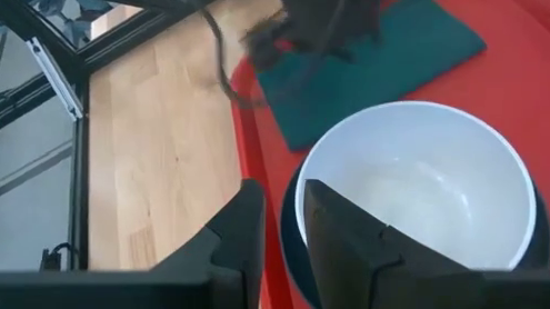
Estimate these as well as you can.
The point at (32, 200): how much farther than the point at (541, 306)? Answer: About 69.0 inches.
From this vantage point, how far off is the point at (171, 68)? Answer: 22.2 inches from the camera.
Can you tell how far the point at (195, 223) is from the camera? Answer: I'd say 15.6 inches.
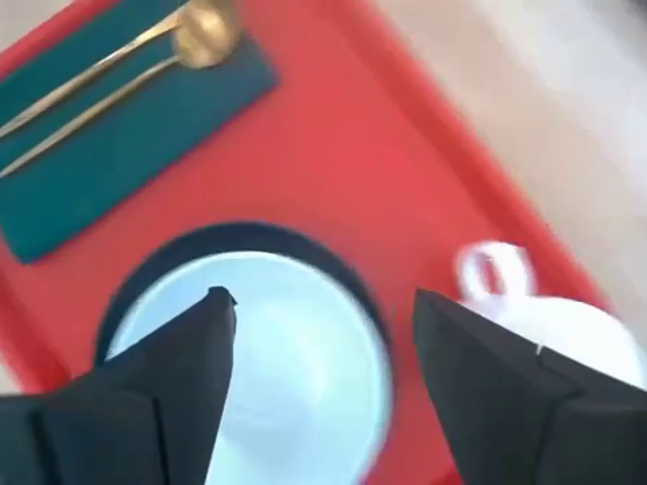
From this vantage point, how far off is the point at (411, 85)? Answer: 13.2 inches from the camera.
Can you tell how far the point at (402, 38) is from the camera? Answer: I'd say 13.2 inches.
